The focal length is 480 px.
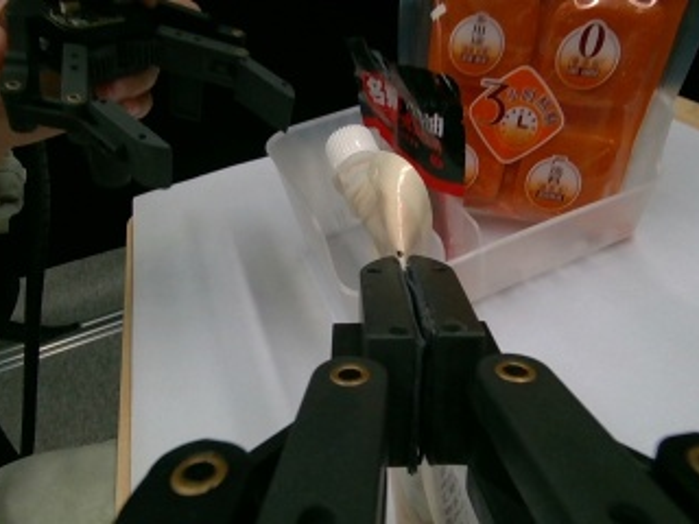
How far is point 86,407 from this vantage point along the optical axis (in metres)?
1.16

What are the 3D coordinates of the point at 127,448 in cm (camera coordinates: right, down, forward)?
(-12.6, 10.7, 27.3)

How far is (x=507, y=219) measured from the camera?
1.166 ft

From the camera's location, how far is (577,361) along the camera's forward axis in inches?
10.24

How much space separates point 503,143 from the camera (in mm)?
317

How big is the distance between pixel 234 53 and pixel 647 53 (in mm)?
235

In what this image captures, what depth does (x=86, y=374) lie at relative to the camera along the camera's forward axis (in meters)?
1.23

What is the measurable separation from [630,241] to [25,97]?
35.6 cm

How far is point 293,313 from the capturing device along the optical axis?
1.067 feet

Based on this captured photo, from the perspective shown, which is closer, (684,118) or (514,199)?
(514,199)

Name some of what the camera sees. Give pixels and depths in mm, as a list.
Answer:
- pouch (387,197): 155 mm

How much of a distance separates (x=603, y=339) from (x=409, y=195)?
0.596ft

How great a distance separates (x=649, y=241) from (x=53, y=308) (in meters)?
1.54

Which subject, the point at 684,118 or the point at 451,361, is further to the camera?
the point at 684,118

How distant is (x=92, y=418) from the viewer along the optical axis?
3.712 ft

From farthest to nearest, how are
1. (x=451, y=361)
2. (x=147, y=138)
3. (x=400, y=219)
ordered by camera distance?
(x=147, y=138)
(x=400, y=219)
(x=451, y=361)

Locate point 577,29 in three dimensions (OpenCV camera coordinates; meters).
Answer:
(0.136, -0.139, 0.278)

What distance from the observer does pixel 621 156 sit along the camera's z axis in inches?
11.79
